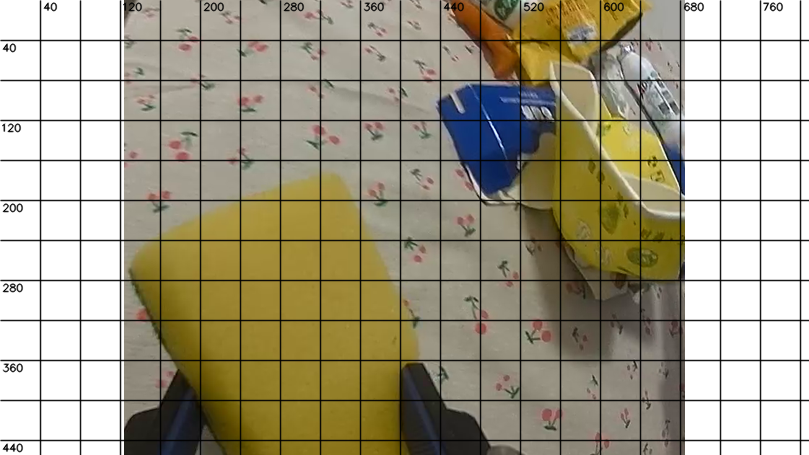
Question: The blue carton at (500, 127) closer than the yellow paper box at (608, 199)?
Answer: No

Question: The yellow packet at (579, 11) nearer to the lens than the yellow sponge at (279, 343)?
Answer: No

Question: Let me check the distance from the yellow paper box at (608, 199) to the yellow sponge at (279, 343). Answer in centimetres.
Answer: Around 17.0 cm

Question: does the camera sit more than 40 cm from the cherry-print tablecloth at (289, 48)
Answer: No

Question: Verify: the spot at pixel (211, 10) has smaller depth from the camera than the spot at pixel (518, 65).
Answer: Yes

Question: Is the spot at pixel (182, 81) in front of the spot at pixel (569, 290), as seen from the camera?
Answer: Yes

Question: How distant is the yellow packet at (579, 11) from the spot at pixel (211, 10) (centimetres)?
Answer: Around 25.8 cm

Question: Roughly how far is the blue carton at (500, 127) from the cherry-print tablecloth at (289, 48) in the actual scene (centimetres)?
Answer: Around 12.8 cm

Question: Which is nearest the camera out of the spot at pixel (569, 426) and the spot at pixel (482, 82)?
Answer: The spot at pixel (569, 426)

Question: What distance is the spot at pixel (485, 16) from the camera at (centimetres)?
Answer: Around 31.5 cm

